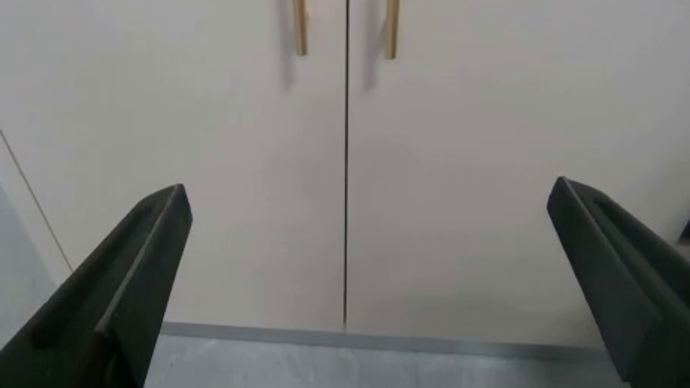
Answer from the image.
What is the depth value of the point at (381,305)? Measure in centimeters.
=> Around 68.3 cm.
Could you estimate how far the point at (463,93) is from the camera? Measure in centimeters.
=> Around 48.2 cm.
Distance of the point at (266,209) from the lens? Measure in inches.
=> Around 23.1 in.
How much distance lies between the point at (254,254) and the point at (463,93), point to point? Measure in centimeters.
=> Around 33.2 cm.
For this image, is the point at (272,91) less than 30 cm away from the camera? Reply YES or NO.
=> NO.
